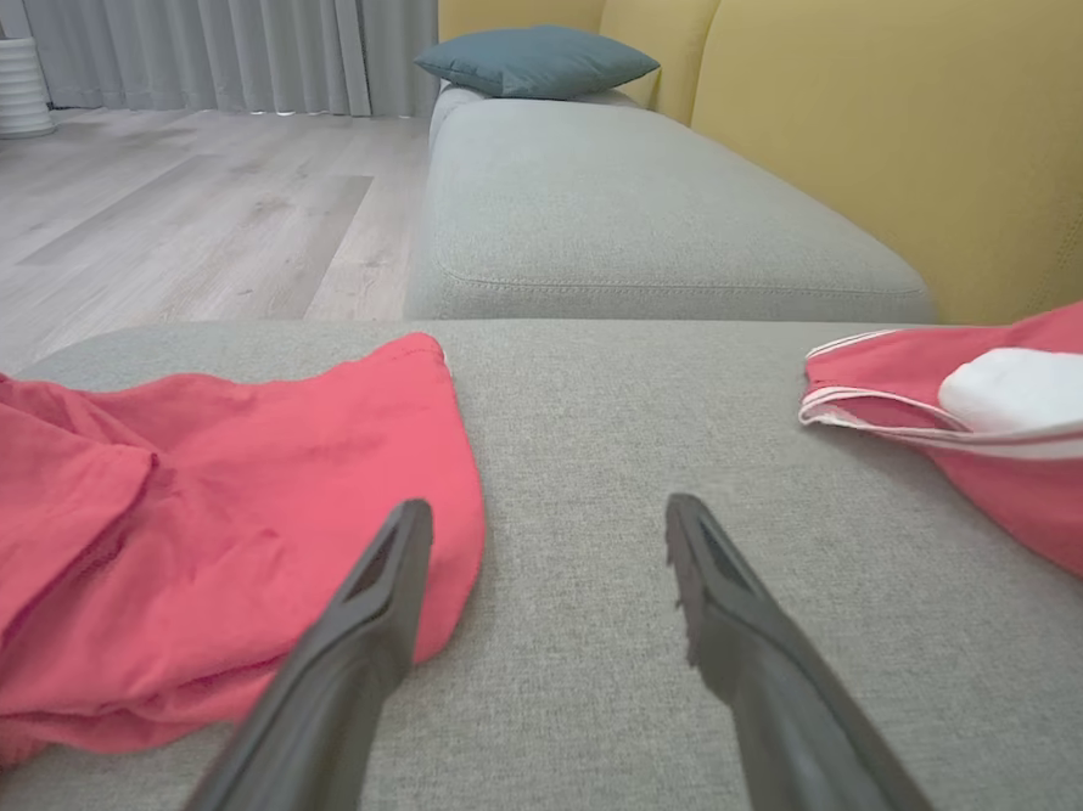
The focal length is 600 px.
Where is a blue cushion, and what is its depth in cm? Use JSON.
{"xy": [548, 62], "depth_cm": 142.4}
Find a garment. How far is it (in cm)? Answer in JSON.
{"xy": [61, 557], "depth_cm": 15.3}
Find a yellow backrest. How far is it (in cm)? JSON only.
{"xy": [1028, 135], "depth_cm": 55.2}
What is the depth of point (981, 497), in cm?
23.6
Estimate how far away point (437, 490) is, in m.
0.220
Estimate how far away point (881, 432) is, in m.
0.262
